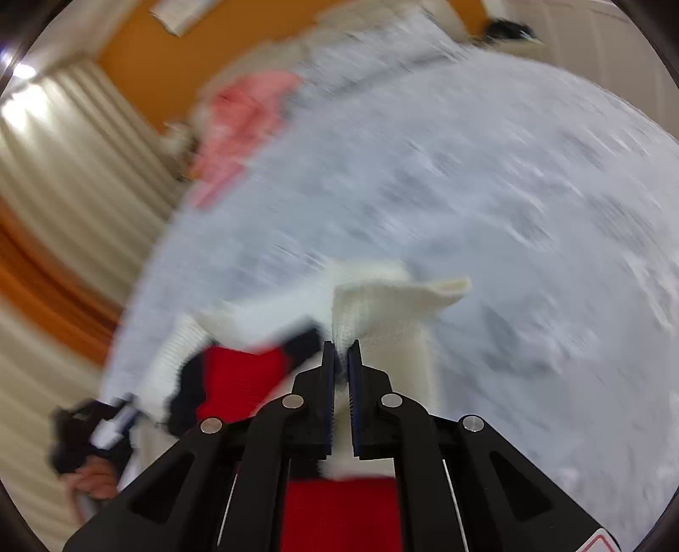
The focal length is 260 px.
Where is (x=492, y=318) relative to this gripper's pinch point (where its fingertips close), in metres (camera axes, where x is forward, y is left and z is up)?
(0.079, -0.137, 0.007)

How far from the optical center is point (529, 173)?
0.265 metres

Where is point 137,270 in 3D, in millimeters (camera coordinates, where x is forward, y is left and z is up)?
(1326, 1304, 99)

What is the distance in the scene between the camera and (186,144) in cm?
156.7

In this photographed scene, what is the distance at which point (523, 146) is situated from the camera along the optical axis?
293mm

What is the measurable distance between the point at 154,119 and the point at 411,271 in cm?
248.0

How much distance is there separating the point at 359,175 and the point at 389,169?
0.191 ft

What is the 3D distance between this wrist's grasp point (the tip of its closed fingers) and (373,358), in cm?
7.0

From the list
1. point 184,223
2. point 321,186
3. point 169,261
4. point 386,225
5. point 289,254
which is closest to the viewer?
point 386,225

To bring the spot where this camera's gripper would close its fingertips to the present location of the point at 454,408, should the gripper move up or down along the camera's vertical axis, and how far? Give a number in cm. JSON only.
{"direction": "down", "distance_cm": 6.4}

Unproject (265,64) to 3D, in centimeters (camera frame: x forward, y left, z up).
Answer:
(109.2, 43.4, 129.6)

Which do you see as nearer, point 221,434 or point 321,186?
point 221,434

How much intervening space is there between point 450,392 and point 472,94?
65.9 cm

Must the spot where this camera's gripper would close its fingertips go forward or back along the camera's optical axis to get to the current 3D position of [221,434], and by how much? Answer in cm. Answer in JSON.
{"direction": "back", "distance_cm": 6.6}

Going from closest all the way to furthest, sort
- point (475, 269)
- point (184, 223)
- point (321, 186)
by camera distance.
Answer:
1. point (475, 269)
2. point (321, 186)
3. point (184, 223)

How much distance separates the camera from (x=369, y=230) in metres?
0.348

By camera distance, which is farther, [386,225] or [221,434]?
[386,225]

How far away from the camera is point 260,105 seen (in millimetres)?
992

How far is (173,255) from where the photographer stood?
0.740 m

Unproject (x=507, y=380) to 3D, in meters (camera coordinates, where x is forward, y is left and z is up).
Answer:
(0.173, -0.137, -0.078)

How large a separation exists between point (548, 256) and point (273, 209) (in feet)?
1.617

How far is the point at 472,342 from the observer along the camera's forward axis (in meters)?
0.207

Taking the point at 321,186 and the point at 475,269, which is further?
the point at 321,186

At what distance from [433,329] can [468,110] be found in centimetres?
48.5

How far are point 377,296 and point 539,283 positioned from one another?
17.2 cm

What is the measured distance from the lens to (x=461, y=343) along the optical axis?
212mm

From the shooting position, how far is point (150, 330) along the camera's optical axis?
1.795ft
